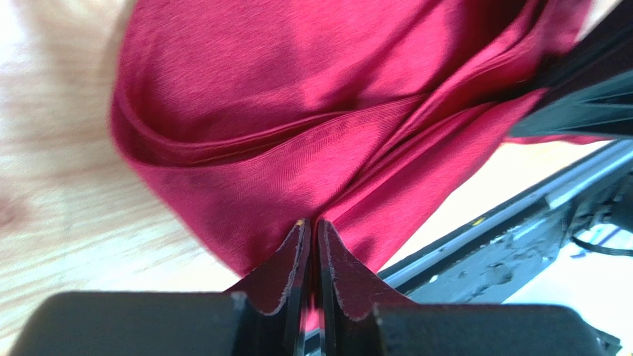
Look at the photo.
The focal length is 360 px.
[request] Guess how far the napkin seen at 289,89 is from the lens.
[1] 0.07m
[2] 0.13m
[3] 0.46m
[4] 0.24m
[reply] 2
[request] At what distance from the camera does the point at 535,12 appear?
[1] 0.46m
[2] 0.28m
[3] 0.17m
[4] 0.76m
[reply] 3
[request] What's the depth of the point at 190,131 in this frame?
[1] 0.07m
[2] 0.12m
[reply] 2
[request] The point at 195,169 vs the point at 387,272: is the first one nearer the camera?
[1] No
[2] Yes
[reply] 2
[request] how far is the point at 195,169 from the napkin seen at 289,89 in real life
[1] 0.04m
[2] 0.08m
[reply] 1
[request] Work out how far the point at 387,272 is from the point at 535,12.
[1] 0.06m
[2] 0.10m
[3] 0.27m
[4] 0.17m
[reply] 4
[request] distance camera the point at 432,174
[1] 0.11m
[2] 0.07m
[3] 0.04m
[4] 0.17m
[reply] 4
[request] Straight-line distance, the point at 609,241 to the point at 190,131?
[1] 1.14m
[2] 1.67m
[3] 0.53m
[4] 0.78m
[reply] 3
